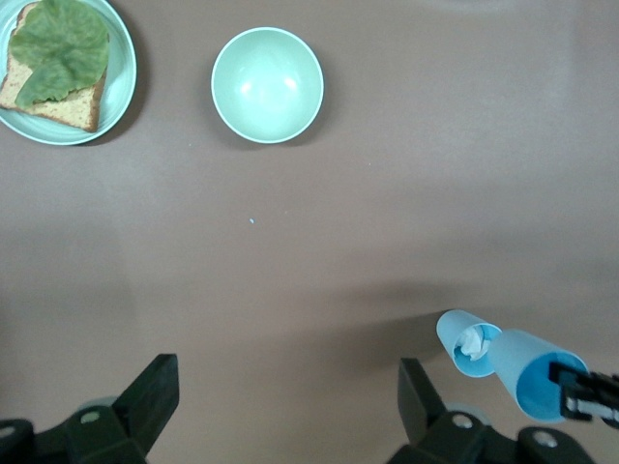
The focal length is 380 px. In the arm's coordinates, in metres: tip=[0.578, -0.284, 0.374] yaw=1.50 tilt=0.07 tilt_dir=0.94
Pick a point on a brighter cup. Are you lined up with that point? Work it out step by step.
Brighter cup: at (520, 357)
Spot straight below the gripper: (289, 246)
Error right in the image ~ 0.240 m
Error up in the image ~ -0.098 m
Image right, in the arm's axes = (cos(yaw), sin(yaw)) = (cos(1.50), sin(1.50)) = (0.071, 0.997)
Image up, in the arm's axes = (-sin(yaw), cos(yaw)) = (-0.997, 0.071)
Move = error right * image right + error up * image up = 0.240 * (0.071, 0.997) + (-0.098) * (-0.997, 0.071) = (0.115, 0.232) m
Goal = tip + move = (0.578, -0.284) + (0.115, 0.232) = (0.693, -0.052) m
Length of the move = sqrt(0.115**2 + 0.232**2) = 0.259 m
Lined up (within 0.02 m)? 0.259 >= 0.02, so no
